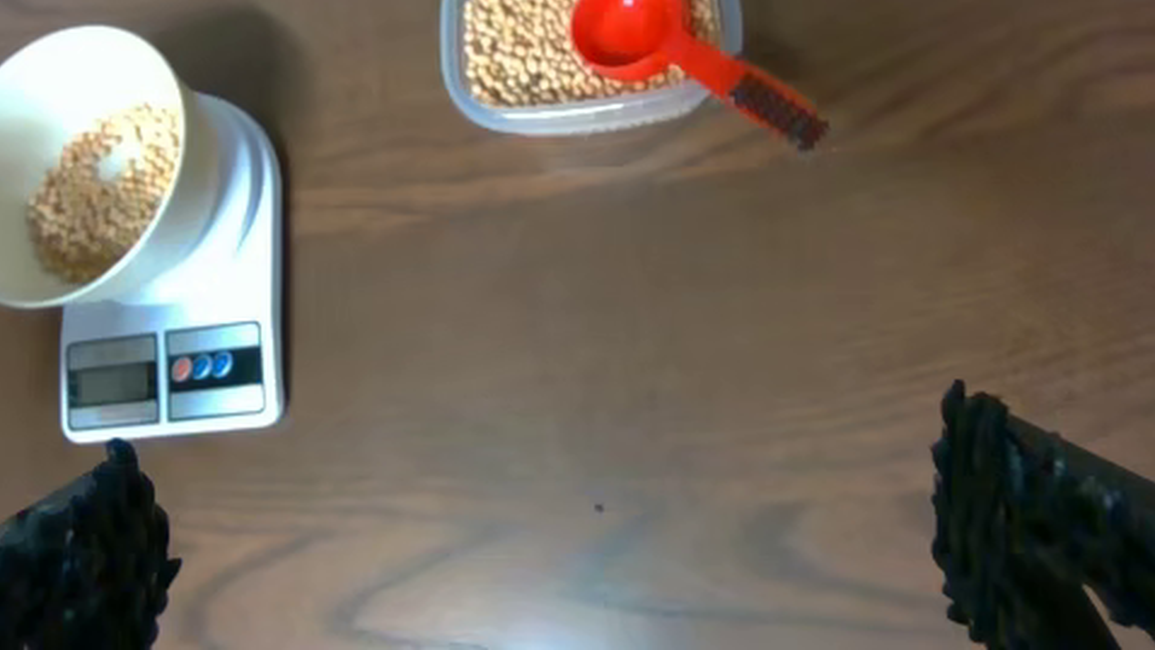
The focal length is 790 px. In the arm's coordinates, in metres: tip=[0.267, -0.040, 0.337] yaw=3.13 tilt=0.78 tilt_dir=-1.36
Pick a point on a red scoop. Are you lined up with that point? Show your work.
Red scoop: pixel (631, 25)
Where the gripper would land, going straight down: (665, 485)
Offset right in the picture ≈ -0.002 m
Offset up in the picture ≈ 0.238 m
Picture right, in the arm's axes = (cos(yaw), sin(yaw)) = (cos(3.13), sin(3.13)) = (-1.000, 0.012)
Picture up, in the arm's axes = (-sin(yaw), cos(yaw)) = (-0.012, -1.000)
Move = offset right × picture right + offset up × picture up = -0.002 × (-1.000, 0.012) + 0.238 × (-0.012, -1.000) = (-0.001, -0.238) m
New position = tip + move = (0.267, -0.040) + (-0.001, -0.238) = (0.266, -0.278) m
Distance to move = √((-0.001)² + (-0.238)²) = 0.238 m
Lined up (within 0.02 m)? 0.238 ≥ 0.02, so no
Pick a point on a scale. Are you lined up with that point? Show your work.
Scale: pixel (170, 351)
Where the gripper would land, going straight down: (665, 485)
Offset right in the picture ≈ -0.297 m
Offset up in the picture ≈ 0.077 m
Picture right, in the arm's axes = (cos(yaw), sin(yaw)) = (cos(3.13), sin(3.13)) = (-1.000, 0.012)
Picture up, in the arm's axes = (-sin(yaw), cos(yaw)) = (-0.012, -1.000)
Move = offset right × picture right + offset up × picture up = -0.297 × (-1.000, 0.012) + 0.077 × (-0.012, -1.000) = (0.296, -0.081) m
New position = tip + move = (0.267, -0.040) + (0.296, -0.081) = (0.563, -0.121) m
Distance to move = √(0.296² + (-0.081)²) = 0.307 m
Lined up (within 0.02 m)? 0.307 ≥ 0.02, so no
